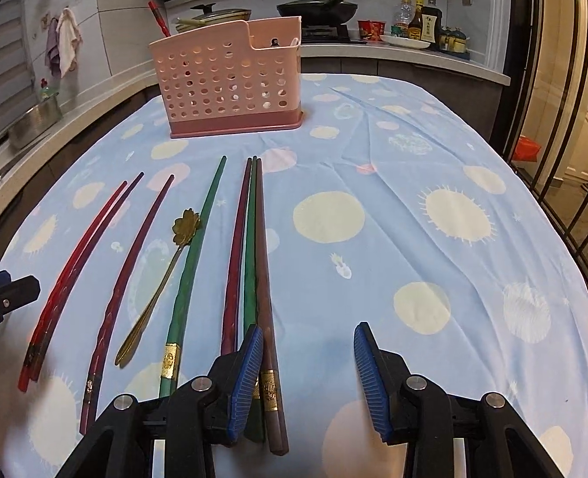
does point (249, 189) sit closer to the lens than point (534, 169) does Answer: Yes.
distance camera point (349, 363)
Give it in meters. Answer: ~0.119 m.
Length of the straight line joining point (473, 396) and point (349, 363)? Give it in meters. Answer: ~0.068 m.
